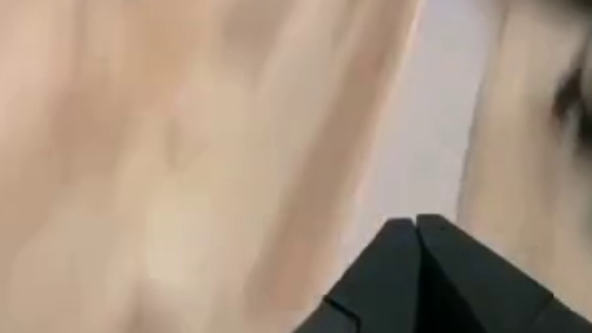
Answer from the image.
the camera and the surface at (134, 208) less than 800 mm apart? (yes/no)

yes

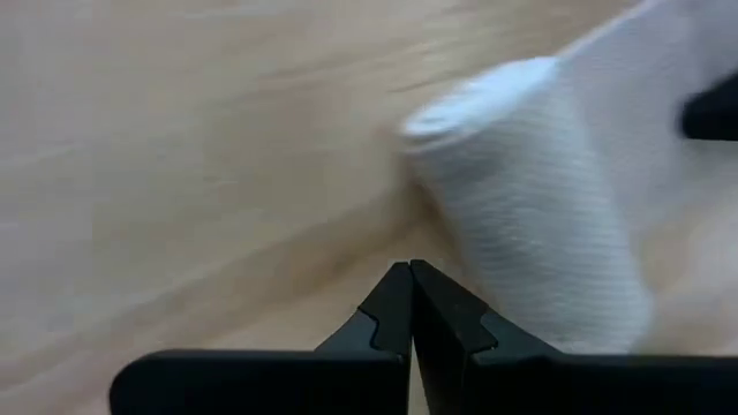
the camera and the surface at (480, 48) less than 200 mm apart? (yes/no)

yes

